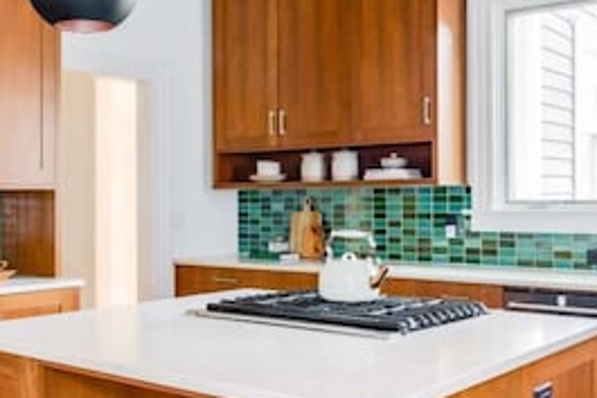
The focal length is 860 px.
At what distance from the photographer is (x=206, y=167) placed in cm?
518

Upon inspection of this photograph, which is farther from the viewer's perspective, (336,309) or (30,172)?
(30,172)

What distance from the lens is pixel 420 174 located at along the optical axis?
176 inches

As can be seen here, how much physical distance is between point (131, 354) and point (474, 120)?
2893 millimetres

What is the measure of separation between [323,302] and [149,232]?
251cm

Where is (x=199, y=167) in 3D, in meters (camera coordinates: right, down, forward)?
(-0.60, -0.19, 5.14)

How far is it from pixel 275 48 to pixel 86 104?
1.58 metres

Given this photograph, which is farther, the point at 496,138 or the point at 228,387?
the point at 496,138

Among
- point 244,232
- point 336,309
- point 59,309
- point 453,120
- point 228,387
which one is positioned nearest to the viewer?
point 228,387

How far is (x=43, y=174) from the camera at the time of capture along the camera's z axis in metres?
3.79

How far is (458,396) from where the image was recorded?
1.80m

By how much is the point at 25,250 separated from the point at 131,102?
190 cm

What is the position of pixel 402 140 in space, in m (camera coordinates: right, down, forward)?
(0.51, -0.29, 4.35)

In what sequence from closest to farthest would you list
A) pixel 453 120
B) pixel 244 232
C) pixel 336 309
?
pixel 336 309 < pixel 453 120 < pixel 244 232

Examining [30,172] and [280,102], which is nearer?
[30,172]

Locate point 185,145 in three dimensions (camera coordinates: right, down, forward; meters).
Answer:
(-0.67, -0.32, 5.03)

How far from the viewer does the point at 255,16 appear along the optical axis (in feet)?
16.0

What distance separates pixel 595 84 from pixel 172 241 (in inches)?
94.3

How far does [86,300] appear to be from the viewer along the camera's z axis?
5626 mm

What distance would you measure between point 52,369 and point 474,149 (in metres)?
2.84

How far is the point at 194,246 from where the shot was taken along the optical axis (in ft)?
16.7

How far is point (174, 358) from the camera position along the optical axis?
6.18 feet

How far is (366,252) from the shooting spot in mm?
4749
